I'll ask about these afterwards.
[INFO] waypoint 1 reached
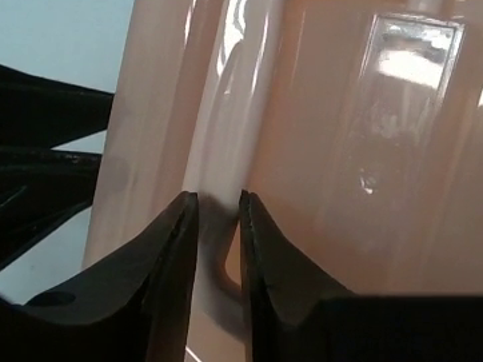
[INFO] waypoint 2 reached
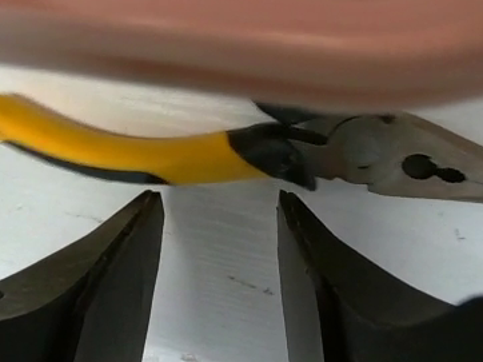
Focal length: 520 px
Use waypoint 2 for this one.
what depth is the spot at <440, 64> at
Around 135 mm

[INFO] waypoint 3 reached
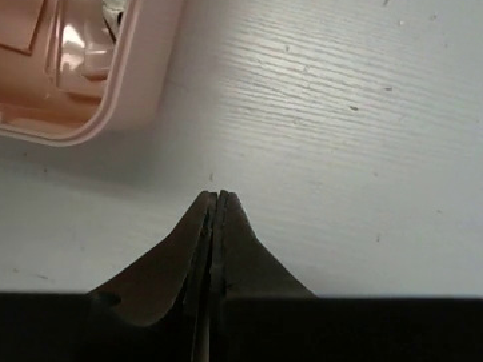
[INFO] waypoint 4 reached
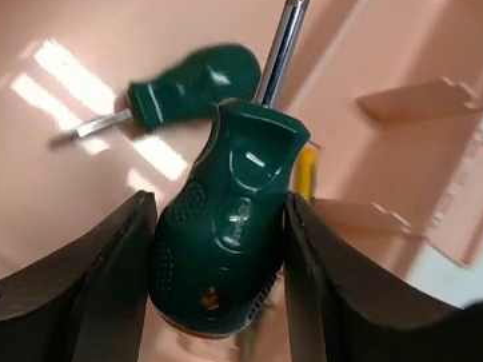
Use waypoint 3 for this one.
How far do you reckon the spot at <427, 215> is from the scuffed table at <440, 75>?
Around 79 mm

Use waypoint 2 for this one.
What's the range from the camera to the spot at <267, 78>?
Around 143 mm

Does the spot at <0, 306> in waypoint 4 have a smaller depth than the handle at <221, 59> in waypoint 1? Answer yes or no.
Yes

